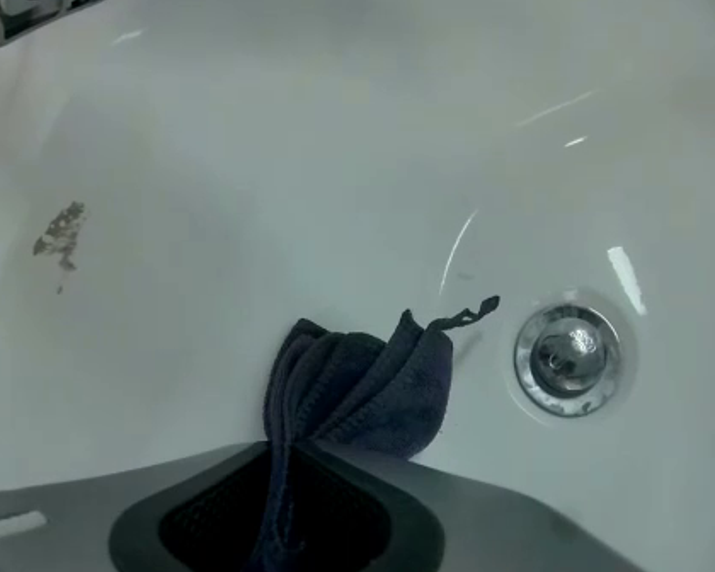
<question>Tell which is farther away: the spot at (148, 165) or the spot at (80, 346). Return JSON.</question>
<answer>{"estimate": "spot at (148, 165)"}</answer>
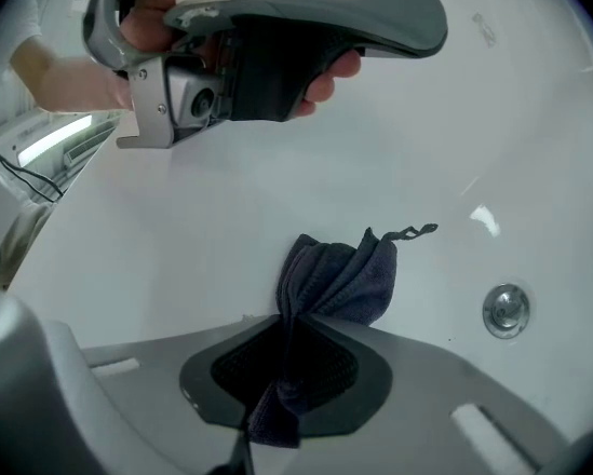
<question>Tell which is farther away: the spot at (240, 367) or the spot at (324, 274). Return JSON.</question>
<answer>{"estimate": "spot at (324, 274)"}</answer>
